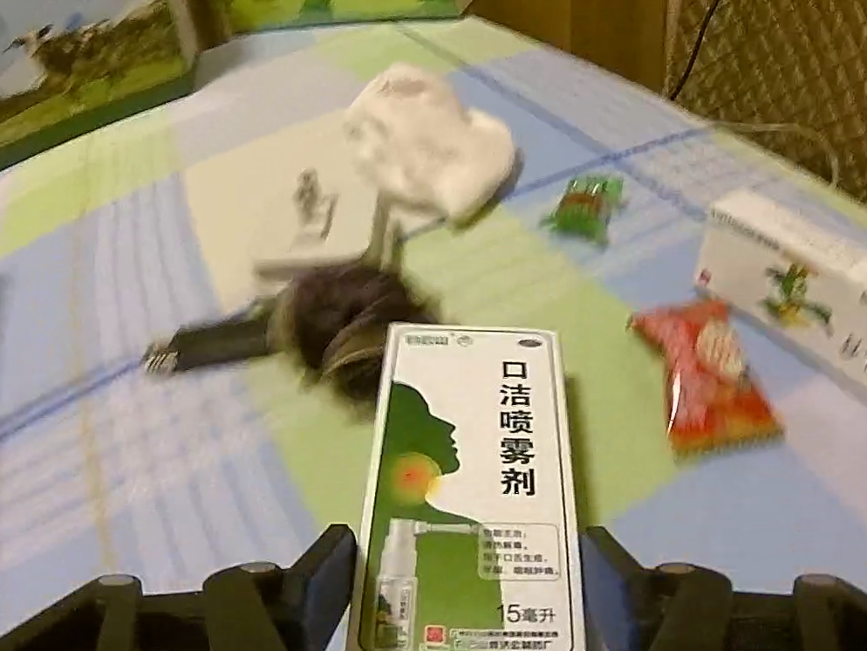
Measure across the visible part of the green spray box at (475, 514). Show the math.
True span: about 4.7 cm
Edge pixels: (363, 514), (575, 514)
Span in the image = 575 - 363 = 212 px
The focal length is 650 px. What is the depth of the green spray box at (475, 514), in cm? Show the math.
Distance from the camera = focal length * true span / span in the image = 650 * 4.7 / 212 = 14.4 cm
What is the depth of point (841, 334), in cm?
21.5
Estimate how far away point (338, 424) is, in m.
0.235
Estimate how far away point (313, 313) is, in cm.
23.3
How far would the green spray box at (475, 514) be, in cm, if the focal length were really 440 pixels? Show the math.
Distance from the camera = focal length * true span / span in the image = 440 * 4.7 / 212 = 9.8 cm
